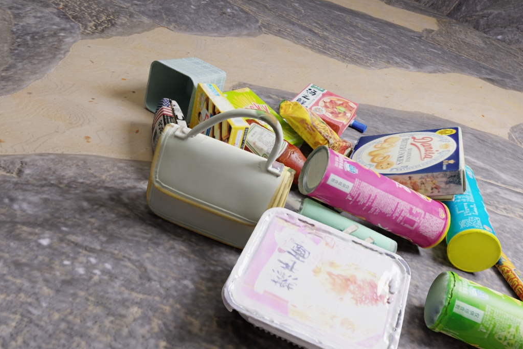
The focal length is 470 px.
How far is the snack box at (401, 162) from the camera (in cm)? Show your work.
Edges: (350, 157), (463, 146)
Physical size ≈ 18.5 cm
Apparent size = sqrt((463 - 350)^2 + (157 - 146)^2) = 114 px
Depth = focal length * physical size / apparent size = 470 * 18.5 / 114 = 76.3 cm
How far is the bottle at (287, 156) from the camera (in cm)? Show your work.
Edges: (248, 129), (304, 202)
Physical size ≈ 14.0 cm
Apparent size = sqrt((304 - 248)^2 + (202 - 129)^2) = 92 px
Depth = focal length * physical size / apparent size = 470 * 14.0 / 92 = 71.5 cm
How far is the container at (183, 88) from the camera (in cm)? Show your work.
Edges: (146, 87), (223, 87)
Physical size ≈ 13.4 cm
Apparent size = 223 - 146 = 77 px
Depth = focal length * physical size / apparent size = 470 * 13.4 / 77 = 81.8 cm
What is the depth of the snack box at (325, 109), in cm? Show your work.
Edges: (303, 88), (350, 123)
Physical size ≈ 11.7 cm
Apparent size = sqrt((350 - 303)^2 + (123 - 88)^2) = 59 px
Depth = focal length * physical size / apparent size = 470 * 11.7 / 59 = 93.2 cm
